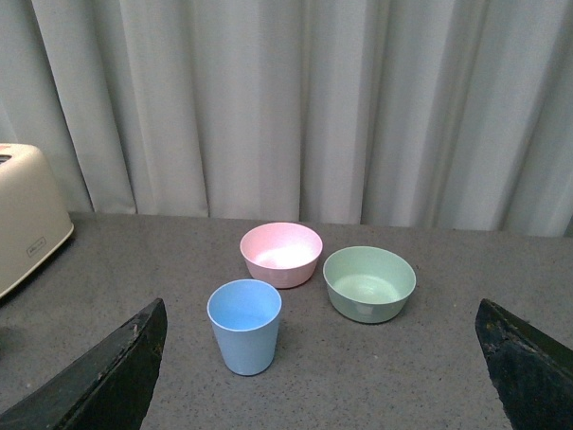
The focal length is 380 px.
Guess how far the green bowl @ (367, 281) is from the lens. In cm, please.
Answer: 53.6
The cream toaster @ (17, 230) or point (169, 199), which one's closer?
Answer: cream toaster @ (17, 230)
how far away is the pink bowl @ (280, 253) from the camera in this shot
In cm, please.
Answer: 59.9
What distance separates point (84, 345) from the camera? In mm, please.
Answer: 443
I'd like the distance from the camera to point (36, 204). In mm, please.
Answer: 551
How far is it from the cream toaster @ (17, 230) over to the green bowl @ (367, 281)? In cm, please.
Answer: 50.0
